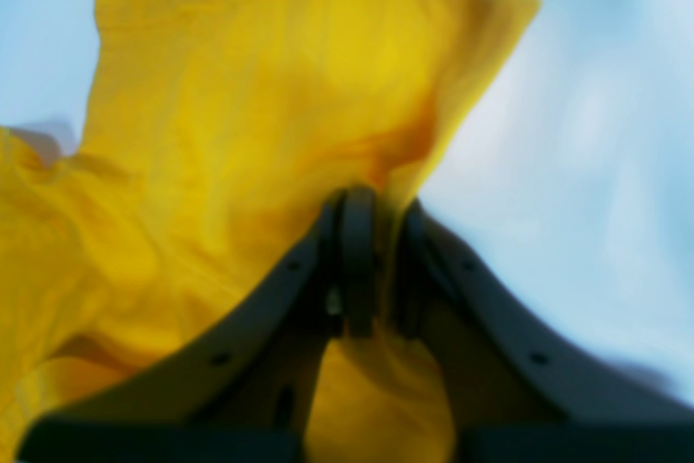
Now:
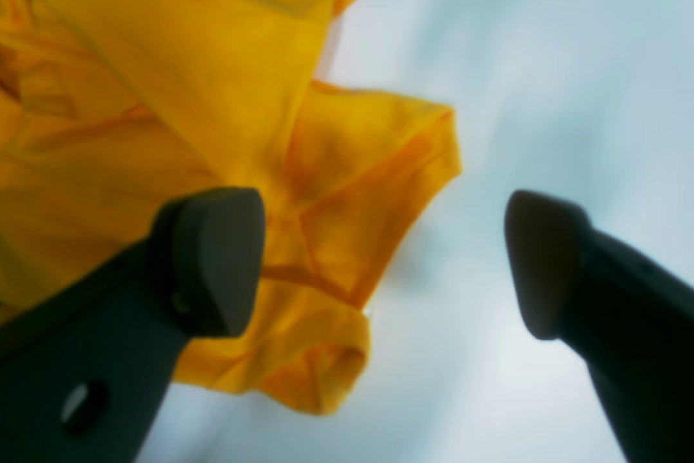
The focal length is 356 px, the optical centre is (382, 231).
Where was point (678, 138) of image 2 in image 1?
out of view
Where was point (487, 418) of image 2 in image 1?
out of view
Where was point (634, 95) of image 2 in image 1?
out of view
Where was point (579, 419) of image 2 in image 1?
out of view
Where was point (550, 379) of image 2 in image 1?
out of view
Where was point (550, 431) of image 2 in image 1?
out of view
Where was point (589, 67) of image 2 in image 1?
[631, 159]
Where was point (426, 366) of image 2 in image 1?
out of view
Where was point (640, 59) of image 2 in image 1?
out of view
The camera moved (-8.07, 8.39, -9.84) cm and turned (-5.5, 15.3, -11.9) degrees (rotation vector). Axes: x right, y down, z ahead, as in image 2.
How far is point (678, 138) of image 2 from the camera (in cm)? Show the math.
Same point in image 1: out of view, so can't triangulate
Depth ≈ 22.2 cm
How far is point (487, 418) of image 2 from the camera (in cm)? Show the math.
Same point in image 1: out of view, so can't triangulate
Depth ≈ 21.1 cm
